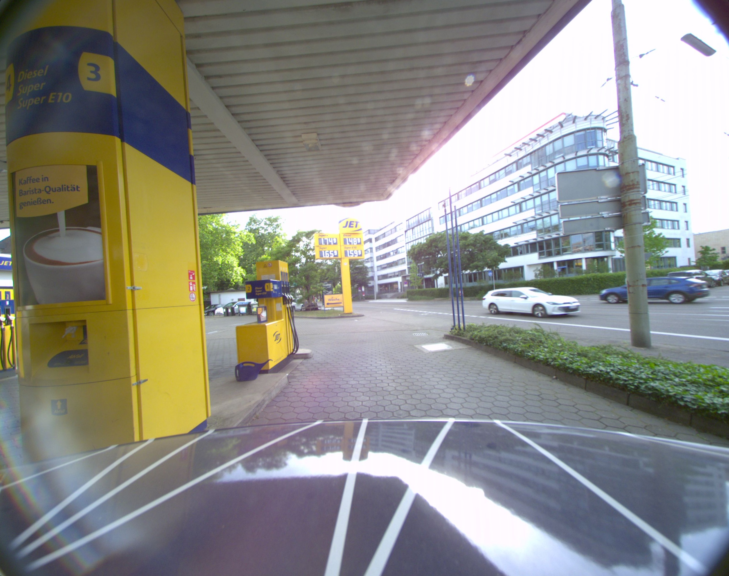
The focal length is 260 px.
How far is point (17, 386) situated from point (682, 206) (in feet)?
241

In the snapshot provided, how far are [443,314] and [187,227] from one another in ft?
58.1

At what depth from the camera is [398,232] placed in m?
69.5

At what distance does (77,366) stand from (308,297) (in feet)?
75.0

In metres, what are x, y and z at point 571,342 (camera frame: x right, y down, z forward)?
(6.18, 1.55, 7.69)

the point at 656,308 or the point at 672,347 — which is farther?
the point at 656,308

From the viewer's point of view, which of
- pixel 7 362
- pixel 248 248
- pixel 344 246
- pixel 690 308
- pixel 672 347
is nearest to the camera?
pixel 7 362

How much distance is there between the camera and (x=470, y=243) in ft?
97.6

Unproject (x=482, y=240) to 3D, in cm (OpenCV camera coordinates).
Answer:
(1375, -587, 3019)

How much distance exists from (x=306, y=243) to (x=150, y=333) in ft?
88.1

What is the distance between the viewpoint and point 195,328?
269cm

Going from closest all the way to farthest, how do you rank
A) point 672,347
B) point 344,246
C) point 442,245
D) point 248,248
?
point 672,347 < point 344,246 < point 442,245 < point 248,248

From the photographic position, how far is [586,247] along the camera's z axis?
31.2 metres

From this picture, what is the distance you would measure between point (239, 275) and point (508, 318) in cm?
3572

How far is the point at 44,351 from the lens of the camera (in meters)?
1.80

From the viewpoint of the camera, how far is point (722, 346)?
638cm

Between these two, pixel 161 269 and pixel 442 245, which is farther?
pixel 442 245

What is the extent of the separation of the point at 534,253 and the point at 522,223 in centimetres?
486

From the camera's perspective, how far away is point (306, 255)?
1032 inches

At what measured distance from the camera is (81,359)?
5.80 ft

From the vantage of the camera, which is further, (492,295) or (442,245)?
(442,245)

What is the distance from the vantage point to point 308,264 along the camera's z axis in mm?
24527

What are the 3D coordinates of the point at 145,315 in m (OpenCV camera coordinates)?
(-1.83, 0.20, 2.12)
